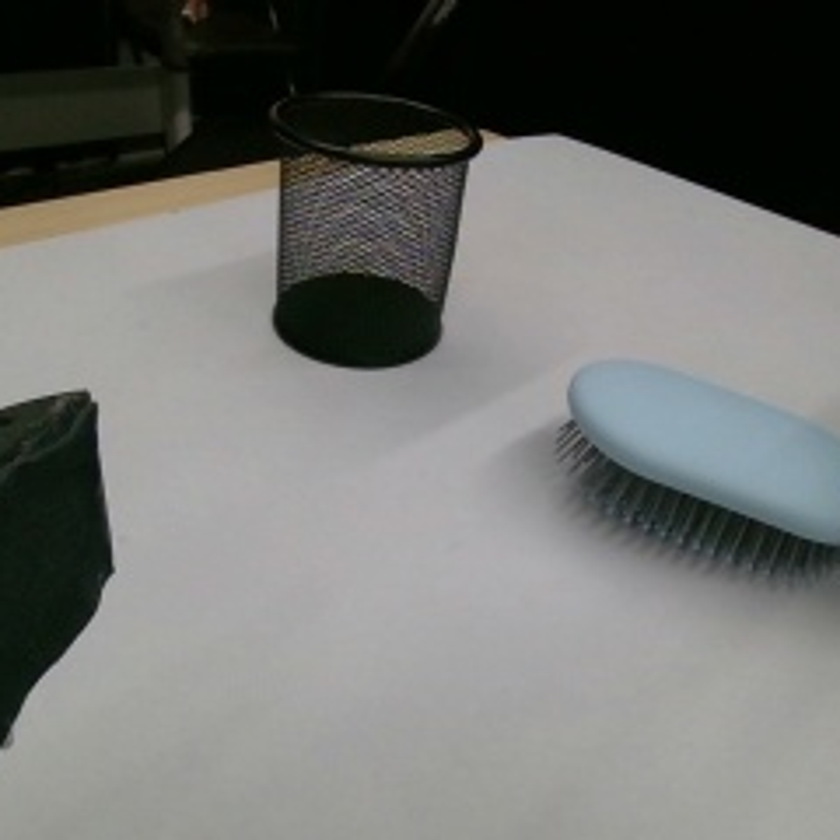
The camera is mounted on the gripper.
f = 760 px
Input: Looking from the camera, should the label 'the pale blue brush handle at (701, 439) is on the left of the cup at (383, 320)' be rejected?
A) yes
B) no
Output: A)
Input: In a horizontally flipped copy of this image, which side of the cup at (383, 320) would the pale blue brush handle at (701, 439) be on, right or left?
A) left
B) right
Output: A)
